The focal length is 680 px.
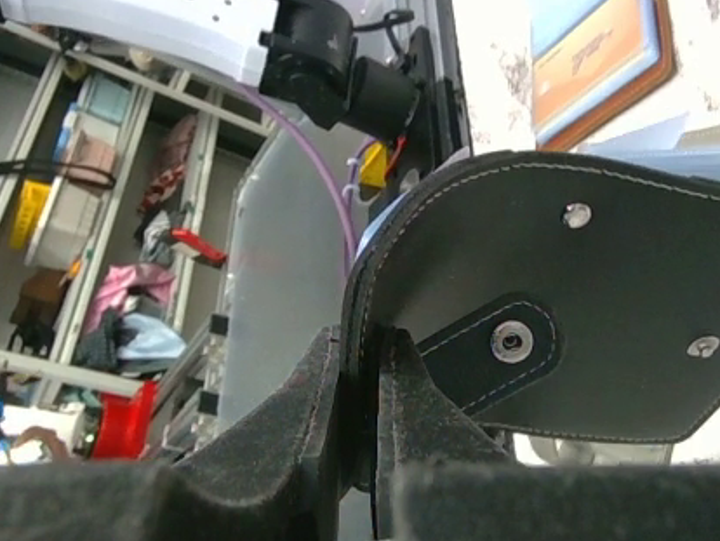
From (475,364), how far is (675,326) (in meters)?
0.053

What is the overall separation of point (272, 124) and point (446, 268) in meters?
2.977

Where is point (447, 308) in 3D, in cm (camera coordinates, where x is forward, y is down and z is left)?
(14.9, 0.8, -1.9)

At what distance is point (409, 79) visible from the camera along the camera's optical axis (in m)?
0.596

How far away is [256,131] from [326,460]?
306.0 cm

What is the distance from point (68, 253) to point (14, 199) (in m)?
0.249

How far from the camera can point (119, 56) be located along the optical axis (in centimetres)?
276.6

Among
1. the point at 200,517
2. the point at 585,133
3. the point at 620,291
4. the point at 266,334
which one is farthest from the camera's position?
the point at 266,334

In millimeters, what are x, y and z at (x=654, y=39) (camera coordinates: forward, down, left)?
(348, -122, -156)

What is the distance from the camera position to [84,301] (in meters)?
2.229

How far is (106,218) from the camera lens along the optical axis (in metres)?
2.391

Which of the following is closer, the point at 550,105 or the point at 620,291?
the point at 620,291

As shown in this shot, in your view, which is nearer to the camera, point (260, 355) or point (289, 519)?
point (289, 519)

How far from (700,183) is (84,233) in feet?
7.888

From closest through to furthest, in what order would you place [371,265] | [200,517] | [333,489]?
[200,517] → [333,489] → [371,265]

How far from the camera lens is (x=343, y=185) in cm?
72.6

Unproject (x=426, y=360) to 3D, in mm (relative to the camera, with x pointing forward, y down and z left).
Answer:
(151, 20, -15)

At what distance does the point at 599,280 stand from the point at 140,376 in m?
2.176

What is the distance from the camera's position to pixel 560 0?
0.434 meters

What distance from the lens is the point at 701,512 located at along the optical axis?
31 millimetres

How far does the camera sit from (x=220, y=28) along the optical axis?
1.692ft

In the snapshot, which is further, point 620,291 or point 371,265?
point 620,291

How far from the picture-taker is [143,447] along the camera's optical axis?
1096mm
